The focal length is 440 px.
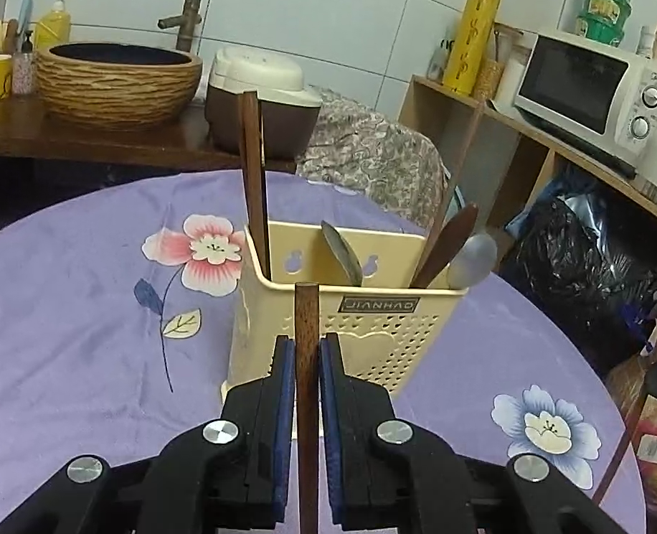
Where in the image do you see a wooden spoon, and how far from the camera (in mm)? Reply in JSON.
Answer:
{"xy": [447, 250], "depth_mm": 256}

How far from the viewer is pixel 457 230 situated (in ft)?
0.81

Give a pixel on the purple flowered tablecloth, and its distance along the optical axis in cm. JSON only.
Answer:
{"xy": [34, 329], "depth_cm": 32.6}

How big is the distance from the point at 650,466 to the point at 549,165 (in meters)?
0.66

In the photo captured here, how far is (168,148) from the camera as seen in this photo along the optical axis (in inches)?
30.21

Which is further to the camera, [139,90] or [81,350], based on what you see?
[139,90]

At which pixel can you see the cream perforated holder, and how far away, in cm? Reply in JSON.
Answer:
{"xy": [364, 329], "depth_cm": 27.2}

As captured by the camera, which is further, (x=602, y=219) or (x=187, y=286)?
(x=602, y=219)

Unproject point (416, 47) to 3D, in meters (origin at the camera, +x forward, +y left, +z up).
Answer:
(1.293, -0.295, 0.709)

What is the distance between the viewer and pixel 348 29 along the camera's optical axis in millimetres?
1191

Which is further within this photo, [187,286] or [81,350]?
[187,286]

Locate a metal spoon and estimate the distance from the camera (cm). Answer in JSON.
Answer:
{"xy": [343, 253], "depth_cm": 28.5}

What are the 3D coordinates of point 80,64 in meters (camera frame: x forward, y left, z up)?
(0.651, 0.452, 0.364)

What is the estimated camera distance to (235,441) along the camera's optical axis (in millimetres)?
78

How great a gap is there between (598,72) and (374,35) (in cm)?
69.9

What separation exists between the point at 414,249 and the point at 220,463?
0.28 m

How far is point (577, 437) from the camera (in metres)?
0.40

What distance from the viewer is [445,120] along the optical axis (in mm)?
1461

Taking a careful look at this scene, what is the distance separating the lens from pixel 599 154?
0.84 m

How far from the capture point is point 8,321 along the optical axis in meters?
0.32

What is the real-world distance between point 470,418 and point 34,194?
1.12 metres
